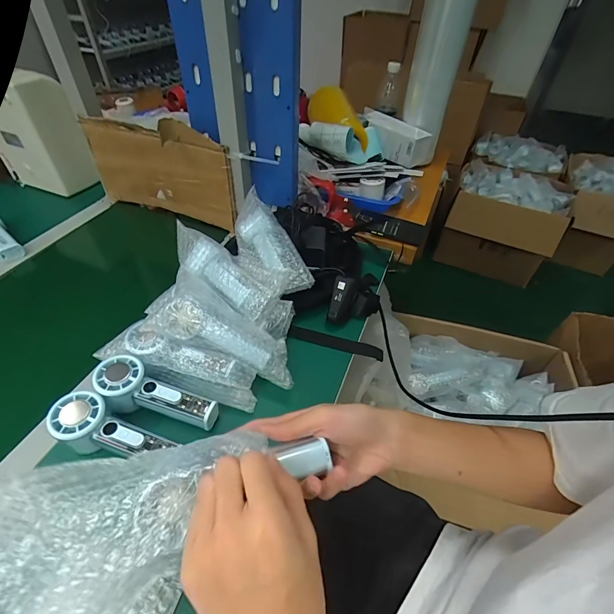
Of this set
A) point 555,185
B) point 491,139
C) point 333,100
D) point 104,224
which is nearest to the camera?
point 104,224

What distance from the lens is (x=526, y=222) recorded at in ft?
4.890

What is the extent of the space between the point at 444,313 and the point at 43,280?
191.2 centimetres

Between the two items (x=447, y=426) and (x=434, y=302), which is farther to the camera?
(x=434, y=302)

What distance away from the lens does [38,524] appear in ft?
0.750

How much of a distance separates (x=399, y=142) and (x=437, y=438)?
30.29 inches

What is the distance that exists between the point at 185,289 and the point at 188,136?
32.5 cm

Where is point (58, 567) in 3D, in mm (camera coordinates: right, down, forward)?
(-162, 170, 222)

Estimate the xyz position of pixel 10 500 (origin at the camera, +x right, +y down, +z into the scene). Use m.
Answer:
(-0.207, 0.135, 0.238)

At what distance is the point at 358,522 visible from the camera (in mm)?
406

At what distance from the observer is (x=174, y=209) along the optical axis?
0.774 metres

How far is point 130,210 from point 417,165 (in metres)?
0.733

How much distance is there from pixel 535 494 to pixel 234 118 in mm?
669

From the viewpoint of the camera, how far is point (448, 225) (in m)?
1.596

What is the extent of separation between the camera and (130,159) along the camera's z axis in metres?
0.703

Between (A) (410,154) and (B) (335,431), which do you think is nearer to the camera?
(B) (335,431)

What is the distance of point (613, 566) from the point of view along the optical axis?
220 mm

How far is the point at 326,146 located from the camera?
0.789 metres

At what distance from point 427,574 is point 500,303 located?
182.9 centimetres

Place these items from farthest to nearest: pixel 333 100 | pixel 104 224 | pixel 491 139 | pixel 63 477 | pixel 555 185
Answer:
pixel 491 139 > pixel 555 185 > pixel 333 100 > pixel 104 224 > pixel 63 477

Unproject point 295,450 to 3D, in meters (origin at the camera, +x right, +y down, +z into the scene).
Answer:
(-0.010, 0.123, 0.293)

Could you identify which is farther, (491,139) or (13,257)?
(491,139)

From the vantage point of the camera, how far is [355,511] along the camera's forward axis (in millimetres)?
413
